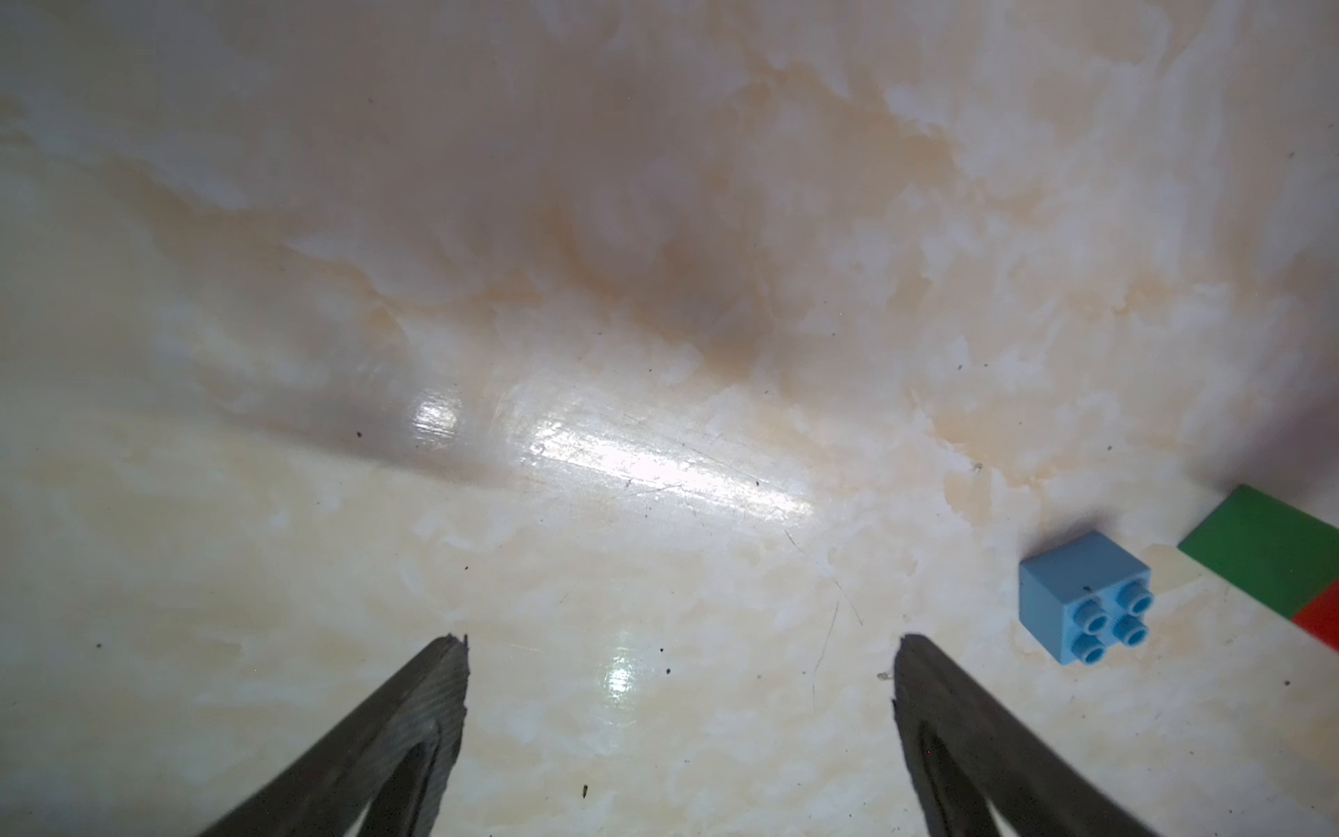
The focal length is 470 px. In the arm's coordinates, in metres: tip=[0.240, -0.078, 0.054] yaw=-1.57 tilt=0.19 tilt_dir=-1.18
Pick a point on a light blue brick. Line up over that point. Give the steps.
Light blue brick: at (1081, 582)
Going straight down, the gripper lands at: (645, 527)
Error right in the image ≈ 0.147 m
Error up in the image ≈ -0.031 m
Image right, in the arm's axes = (cos(yaw), sin(yaw)) = (cos(-1.57), sin(-1.57)) = (0.001, -1.000)
Image up, in the arm's axes = (-sin(yaw), cos(yaw)) = (1.000, 0.001)
Move = error right × image right + error up × image up = 0.147 × (0.001, -1.000) + (-0.031) × (1.000, 0.001) = (-0.031, -0.147) m
New position = tip + move = (0.240, -0.078) + (-0.031, -0.147) = (0.209, -0.225) m
Length of the move = √((-0.031)² + (-0.147)²) = 0.150 m
Lined up already (within 0.02 m)? 0.150 ≥ 0.02, so no
